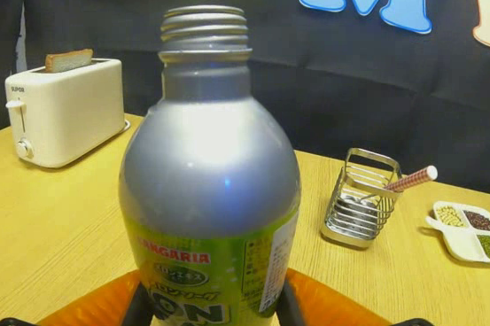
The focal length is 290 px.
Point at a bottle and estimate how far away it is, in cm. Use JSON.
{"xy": [209, 200], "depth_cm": 7.6}
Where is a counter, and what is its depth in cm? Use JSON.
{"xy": [16, 227], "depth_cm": 29.9}
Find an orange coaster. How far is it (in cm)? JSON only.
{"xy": [330, 306], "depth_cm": 9.9}
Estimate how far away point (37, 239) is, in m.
0.286
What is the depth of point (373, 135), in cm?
60.9
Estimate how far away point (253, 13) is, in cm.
59.1
